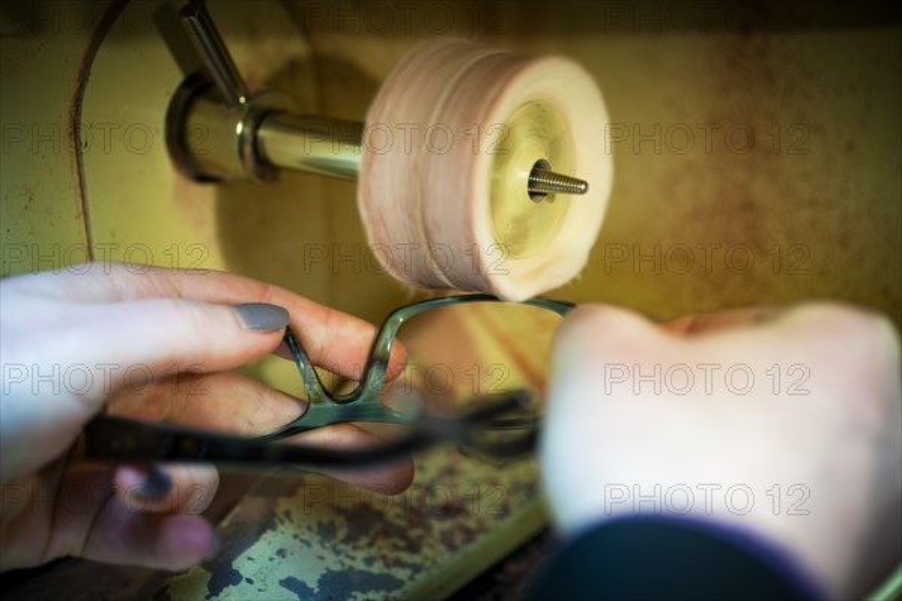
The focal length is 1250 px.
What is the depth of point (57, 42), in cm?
40.2
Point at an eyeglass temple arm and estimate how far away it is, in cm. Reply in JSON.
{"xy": [260, 449], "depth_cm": 29.8}
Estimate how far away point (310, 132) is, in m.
0.443
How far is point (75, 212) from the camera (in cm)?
41.5
